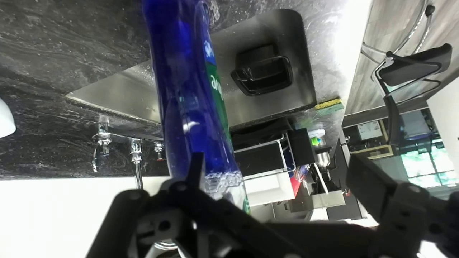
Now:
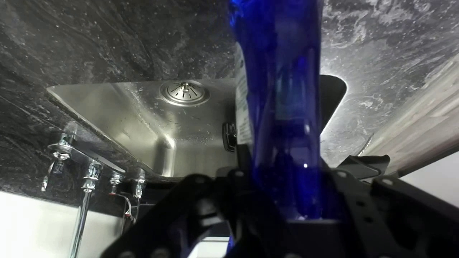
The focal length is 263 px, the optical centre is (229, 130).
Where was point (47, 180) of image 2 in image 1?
[95, 162]
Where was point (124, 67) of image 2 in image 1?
[104, 64]
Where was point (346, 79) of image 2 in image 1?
[292, 7]
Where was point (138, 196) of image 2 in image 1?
hidden
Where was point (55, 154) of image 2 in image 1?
[99, 142]
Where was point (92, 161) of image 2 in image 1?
[132, 139]
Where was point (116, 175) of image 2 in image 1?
[158, 144]
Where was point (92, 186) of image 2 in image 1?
[139, 158]
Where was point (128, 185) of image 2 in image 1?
hidden
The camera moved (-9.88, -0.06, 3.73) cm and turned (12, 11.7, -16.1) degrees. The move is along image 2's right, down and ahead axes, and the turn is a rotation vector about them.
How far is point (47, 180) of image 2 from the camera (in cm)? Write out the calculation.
Match in image 1: (95, 162)
Lens distortion: small
With the camera's turn undone = (95, 162) rotated by (-12, -11.7, 16.1) degrees = (-1, 174)
Shift in x = -1 − 47 = -48 px
Pixels from centre = -1 − 229 = -230 px
Depth = (focal length × move right − pixels from centre × move ahead) ÷ shift = (263 × (-9.88) − (-230) × 3.73) ÷ (-48) = (-2598.44 − (-857.9)) ÷ (-48) = -1740.54 ÷ (-48) = 36.3 cm
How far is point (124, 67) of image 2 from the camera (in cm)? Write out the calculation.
Match in image 1: (104, 64)
Lens distortion: small
With the camera's turn undone = (104, 64) rotated by (-12, -11.7, 16.1) degrees = (57, 74)
Shift in x = 57 − 124 = -67 px
Pixels from centre = 57 − 229 = -172 px
Depth = (focal length × move right − pixels from centre × move ahead) ÷ shift = (263 × (-9.88) − (-172) × 3.73) ÷ (-67) = (-2598.44 − (-641.56)) ÷ (-67) = -1956.88 ÷ (-67) = 29.2 cm
